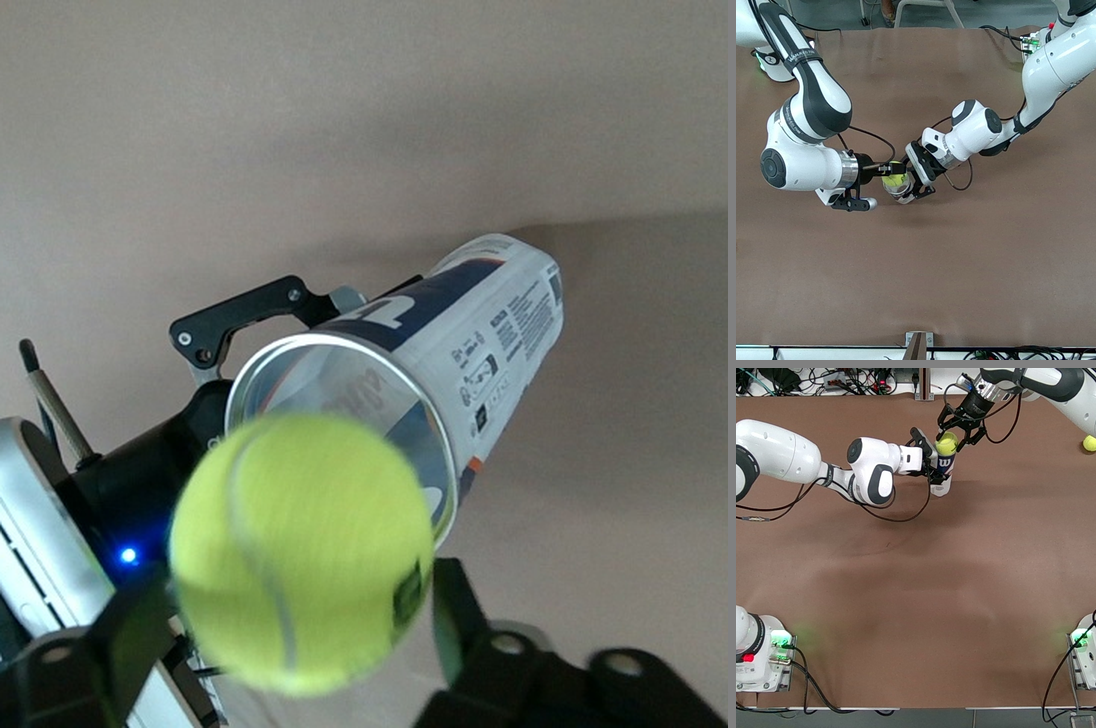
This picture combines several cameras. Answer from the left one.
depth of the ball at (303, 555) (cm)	12.9
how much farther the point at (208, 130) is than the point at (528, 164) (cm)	7.7
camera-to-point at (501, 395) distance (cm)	17.8
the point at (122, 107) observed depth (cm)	40.3
